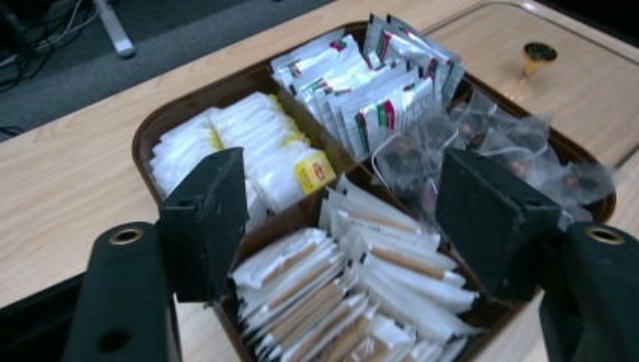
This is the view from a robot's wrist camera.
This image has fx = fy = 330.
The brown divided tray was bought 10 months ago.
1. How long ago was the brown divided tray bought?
It was bought 10 months ago.
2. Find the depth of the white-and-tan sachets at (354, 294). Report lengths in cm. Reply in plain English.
18 cm, roughly.
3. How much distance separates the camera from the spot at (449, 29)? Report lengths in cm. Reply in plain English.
Approximately 41 cm.
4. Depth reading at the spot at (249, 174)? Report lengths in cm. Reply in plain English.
It's about 25 cm away.
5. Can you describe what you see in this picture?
Two black gripper fingers reach over a brown compartmented tray filled with different kinds of small packets and bags, with a small gold-coloured object farther back on the wooden surface.
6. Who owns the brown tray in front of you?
I can't tell who owns the tray from the photo.
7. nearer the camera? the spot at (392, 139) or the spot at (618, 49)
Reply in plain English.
The spot at (392, 139) sits closer.
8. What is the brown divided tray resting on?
A light wooden tabletop
